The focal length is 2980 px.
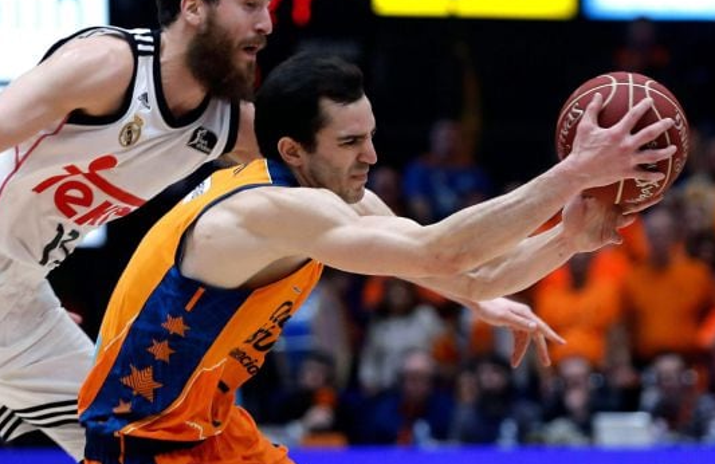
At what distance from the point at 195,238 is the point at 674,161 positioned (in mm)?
1198

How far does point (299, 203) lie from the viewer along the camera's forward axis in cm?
718

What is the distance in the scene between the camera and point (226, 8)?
28.2ft

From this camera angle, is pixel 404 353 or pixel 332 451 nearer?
pixel 332 451

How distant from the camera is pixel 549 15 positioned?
21.6 m

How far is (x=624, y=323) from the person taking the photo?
18.3 m

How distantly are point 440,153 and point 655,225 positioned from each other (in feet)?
8.60

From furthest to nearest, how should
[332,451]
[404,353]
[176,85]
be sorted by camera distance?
[404,353] → [332,451] → [176,85]

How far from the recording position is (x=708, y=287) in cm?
1862

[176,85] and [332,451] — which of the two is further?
[332,451]

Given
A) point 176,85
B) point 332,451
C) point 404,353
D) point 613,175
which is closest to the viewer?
point 613,175

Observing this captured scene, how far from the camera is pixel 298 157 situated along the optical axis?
302 inches

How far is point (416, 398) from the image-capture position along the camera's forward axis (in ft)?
54.6

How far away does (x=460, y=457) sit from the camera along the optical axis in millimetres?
14061

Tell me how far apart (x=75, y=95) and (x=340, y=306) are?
10691mm

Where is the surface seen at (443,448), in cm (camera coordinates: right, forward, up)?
(42, 1458, -106)

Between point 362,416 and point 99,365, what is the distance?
8.96 metres

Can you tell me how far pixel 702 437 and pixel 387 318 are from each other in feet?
8.97

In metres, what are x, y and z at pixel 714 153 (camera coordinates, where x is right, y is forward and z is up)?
(2.43, 20.30, 0.53)

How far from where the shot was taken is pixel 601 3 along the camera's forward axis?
864 inches

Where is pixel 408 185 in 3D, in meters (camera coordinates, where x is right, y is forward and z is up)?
(0.35, 20.52, 0.32)

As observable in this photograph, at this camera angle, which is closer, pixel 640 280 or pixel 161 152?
pixel 161 152

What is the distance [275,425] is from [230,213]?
9.52 metres
